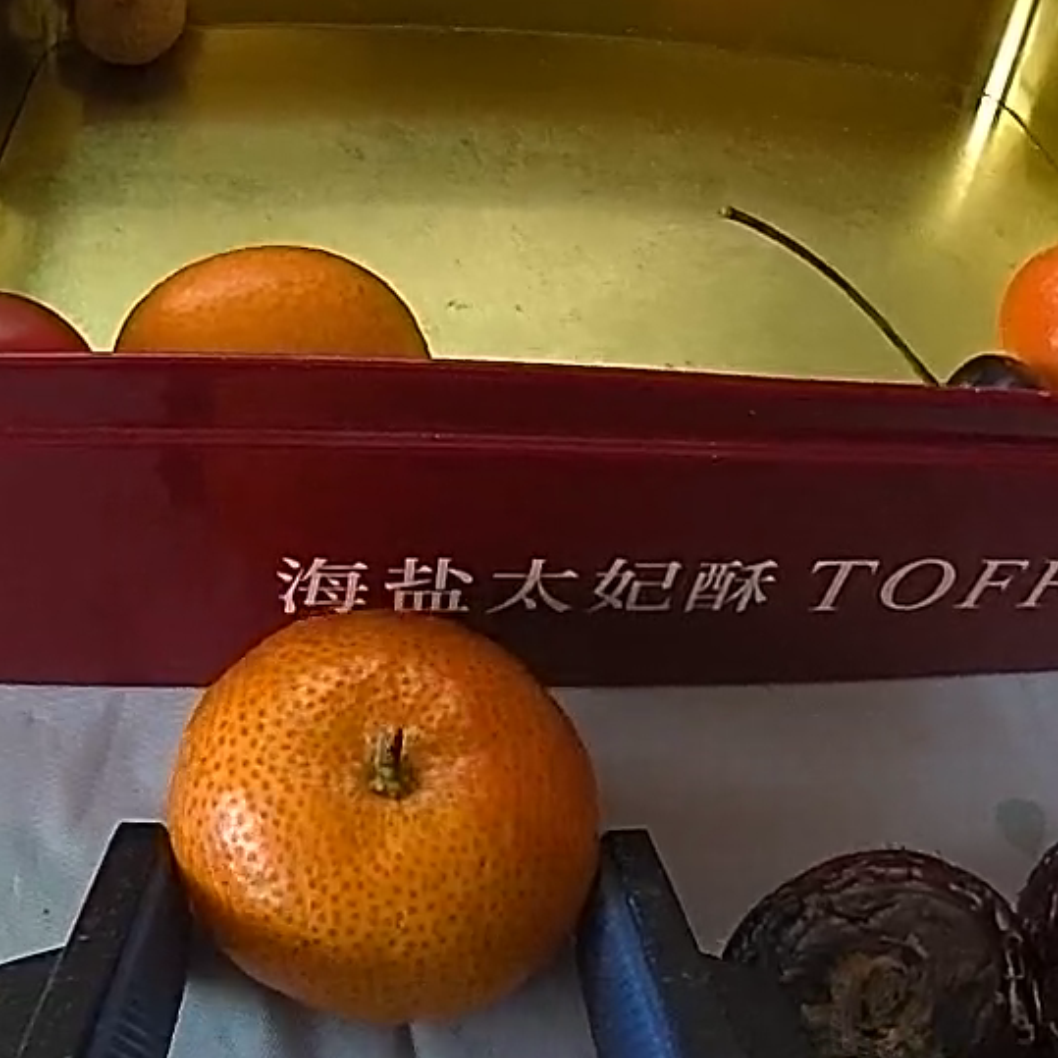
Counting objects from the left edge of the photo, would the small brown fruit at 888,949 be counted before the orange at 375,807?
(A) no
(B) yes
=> (A) no
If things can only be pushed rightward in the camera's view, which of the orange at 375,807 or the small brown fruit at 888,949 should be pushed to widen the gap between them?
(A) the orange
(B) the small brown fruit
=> (B) the small brown fruit
